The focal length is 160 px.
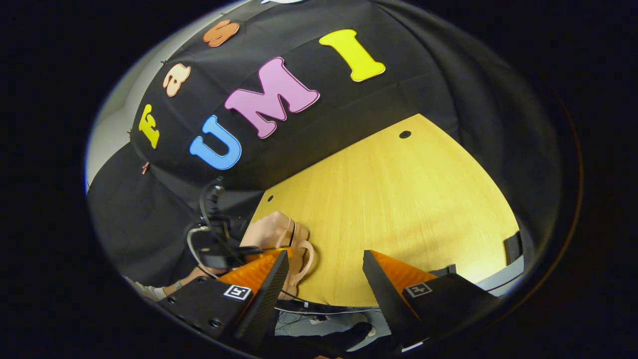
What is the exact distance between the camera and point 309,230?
1.817 feet

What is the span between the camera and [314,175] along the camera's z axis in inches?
31.64

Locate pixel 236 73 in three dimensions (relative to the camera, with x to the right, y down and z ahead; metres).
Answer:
(-0.357, -0.537, 0.455)

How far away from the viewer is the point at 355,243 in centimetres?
39.7

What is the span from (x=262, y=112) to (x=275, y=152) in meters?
0.25

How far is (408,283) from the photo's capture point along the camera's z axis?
7.5cm

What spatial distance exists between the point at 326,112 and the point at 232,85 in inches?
18.09

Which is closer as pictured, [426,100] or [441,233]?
[441,233]

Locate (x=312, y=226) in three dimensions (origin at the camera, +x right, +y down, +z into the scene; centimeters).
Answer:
(-2.2, 17.4, 55.9)

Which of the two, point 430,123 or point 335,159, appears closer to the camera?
point 430,123

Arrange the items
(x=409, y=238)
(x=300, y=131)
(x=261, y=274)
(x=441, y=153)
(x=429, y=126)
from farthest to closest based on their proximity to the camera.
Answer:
(x=300, y=131) > (x=429, y=126) > (x=441, y=153) > (x=409, y=238) > (x=261, y=274)

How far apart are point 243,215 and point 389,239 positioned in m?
1.07

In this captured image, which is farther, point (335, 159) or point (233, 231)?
point (233, 231)

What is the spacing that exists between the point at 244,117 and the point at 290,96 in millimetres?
237

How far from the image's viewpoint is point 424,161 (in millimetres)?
425

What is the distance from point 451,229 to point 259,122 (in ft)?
2.67

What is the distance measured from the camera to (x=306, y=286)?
368 mm

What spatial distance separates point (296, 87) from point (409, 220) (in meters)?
0.66

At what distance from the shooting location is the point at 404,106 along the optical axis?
575mm

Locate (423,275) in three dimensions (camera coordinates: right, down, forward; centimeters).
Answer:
(7.8, 7.8, 8.0)

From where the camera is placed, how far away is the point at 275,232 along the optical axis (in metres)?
0.43

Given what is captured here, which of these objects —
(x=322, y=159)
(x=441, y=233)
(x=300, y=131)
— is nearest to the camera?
(x=441, y=233)

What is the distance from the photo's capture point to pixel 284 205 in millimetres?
806
